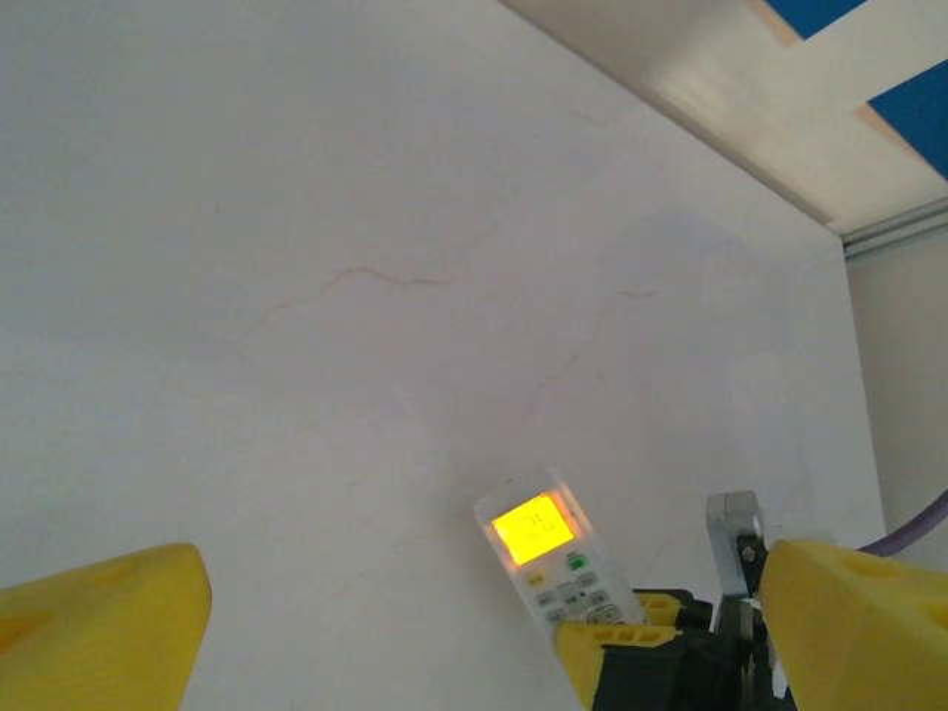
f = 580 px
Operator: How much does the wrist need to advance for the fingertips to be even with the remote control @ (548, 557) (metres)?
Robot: ~0.166 metres
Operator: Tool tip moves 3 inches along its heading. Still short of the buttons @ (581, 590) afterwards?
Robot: Yes
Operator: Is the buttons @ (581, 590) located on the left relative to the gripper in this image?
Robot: No
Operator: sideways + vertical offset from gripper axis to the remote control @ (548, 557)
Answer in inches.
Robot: Right by 1.5 inches, down by 6.4 inches
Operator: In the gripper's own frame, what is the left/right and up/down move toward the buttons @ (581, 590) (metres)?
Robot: Right by 0.054 metres, down by 0.174 metres
